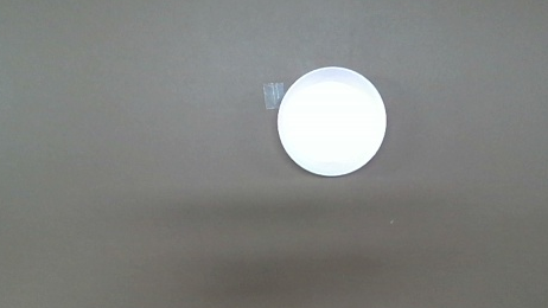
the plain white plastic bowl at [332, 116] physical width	5 inches
